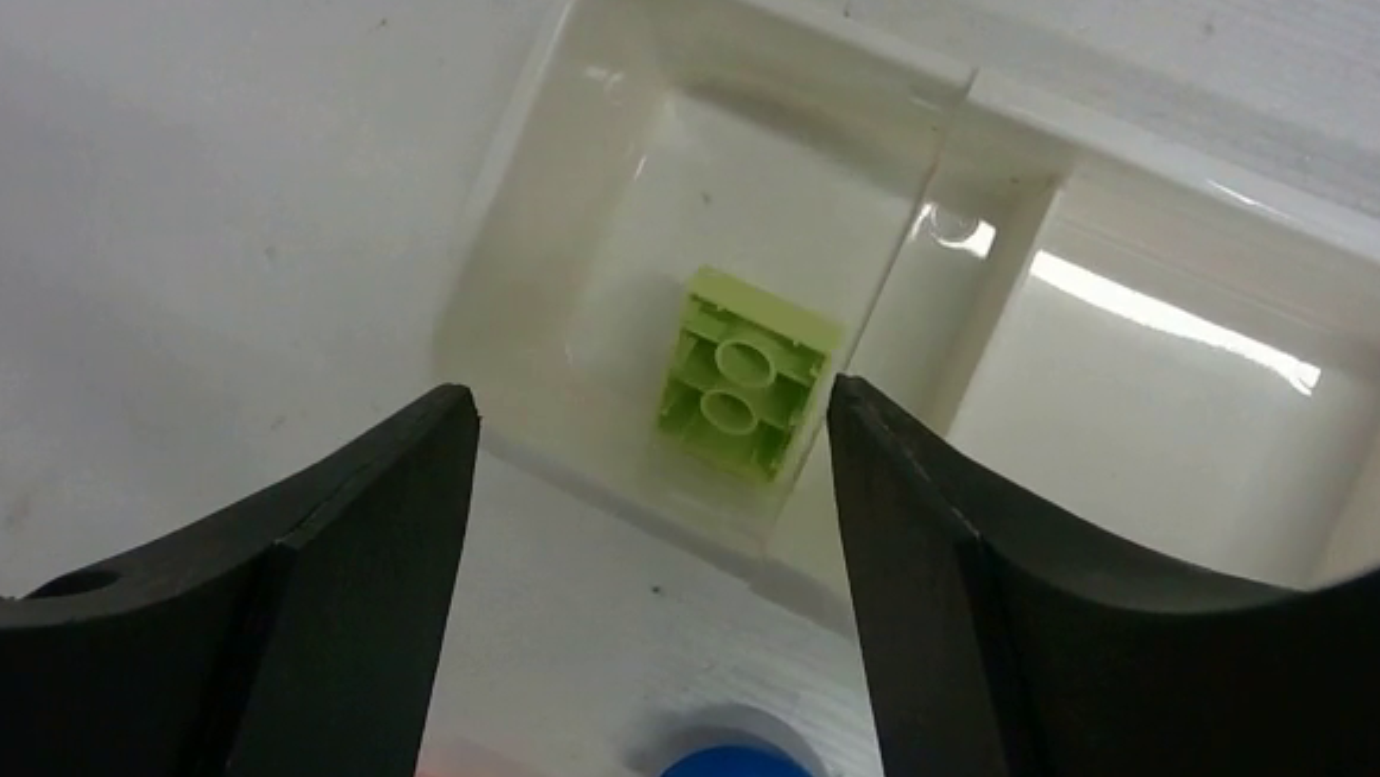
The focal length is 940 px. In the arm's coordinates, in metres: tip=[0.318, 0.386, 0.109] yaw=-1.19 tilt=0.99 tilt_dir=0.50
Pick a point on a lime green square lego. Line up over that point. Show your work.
Lime green square lego: pixel (751, 357)
Where the gripper would land: (702, 396)
Error right in the image ~ 0.011 m
Error up in the image ~ 0.008 m
Image right, in the arm's axes = (cos(yaw), sin(yaw)) = (cos(-1.19), sin(-1.19)) = (0.372, -0.928)
Image up, in the arm's axes = (-sin(yaw), cos(yaw)) = (0.928, 0.372)
Move = error right * image right + error up * image up = 0.011 * (0.372, -0.928) + 0.008 * (0.928, 0.372) = (0.012, -0.007) m
Target = tip + move = (0.318, 0.386) + (0.012, -0.007) = (0.330, 0.379) m
Length of the move = sqrt(0.012**2 + (-0.007)**2) = 0.014 m
Lined up already (within 0.02 m)? 0.014 < 0.02, so yes
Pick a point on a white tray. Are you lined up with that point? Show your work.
White tray: pixel (1184, 345)
Where the gripper would land: (702, 396)
Error right in the image ~ 0.103 m
Error up in the image ~ 0.009 m
Image right, in the arm's axes = (cos(yaw), sin(yaw)) = (cos(-1.19), sin(-1.19)) = (0.372, -0.928)
Image up, in the arm's axes = (-sin(yaw), cos(yaw)) = (0.928, 0.372)
Move = error right * image right + error up * image up = 0.103 * (0.372, -0.928) + 0.009 * (0.928, 0.372) = (0.047, -0.092) m
Target = tip + move = (0.318, 0.386) + (0.047, -0.092) = (0.365, 0.294) m
Length of the move = sqrt(0.047**2 + (-0.092)**2) = 0.103 m
Lined up (within 0.02 m)? 0.103 >= 0.02, so no
